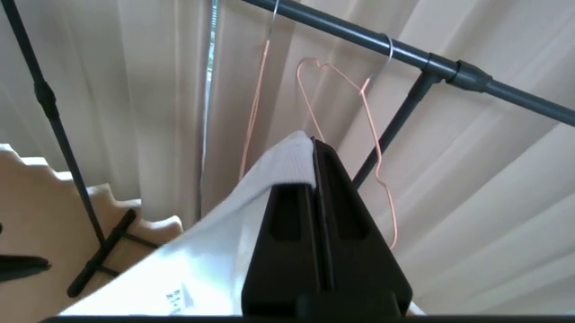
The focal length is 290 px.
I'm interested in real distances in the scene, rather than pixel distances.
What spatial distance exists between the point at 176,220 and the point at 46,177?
67.2 centimetres

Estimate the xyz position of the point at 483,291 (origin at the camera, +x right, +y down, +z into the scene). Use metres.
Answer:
(0.771, 0.502, 1.130)

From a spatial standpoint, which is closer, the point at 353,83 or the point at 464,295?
the point at 353,83

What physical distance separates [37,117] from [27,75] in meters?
0.231

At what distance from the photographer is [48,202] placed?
133.5cm

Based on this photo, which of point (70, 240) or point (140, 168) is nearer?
point (140, 168)

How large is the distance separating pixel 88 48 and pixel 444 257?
51.54 inches

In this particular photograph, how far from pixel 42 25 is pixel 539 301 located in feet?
6.068

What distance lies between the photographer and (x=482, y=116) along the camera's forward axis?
642 millimetres

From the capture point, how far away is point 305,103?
2.490 ft

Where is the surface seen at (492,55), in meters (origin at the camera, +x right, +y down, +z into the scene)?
(0.404, -0.210, 0.567)

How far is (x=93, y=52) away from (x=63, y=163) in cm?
79.8

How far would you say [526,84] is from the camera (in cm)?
57.8

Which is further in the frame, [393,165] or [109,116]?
[109,116]

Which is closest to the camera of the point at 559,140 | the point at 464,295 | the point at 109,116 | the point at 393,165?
the point at 559,140

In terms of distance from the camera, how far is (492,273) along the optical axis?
103.5cm

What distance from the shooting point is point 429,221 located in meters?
0.921

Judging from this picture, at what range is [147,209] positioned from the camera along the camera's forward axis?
1.282 m

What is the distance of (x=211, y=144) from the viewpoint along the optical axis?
2.922 feet

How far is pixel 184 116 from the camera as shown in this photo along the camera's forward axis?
2.912 feet

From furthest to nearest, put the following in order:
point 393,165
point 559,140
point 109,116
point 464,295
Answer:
point 464,295 > point 109,116 > point 393,165 > point 559,140

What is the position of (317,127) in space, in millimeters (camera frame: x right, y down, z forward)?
(83, -91, 773)

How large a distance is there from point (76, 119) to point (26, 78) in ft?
0.615
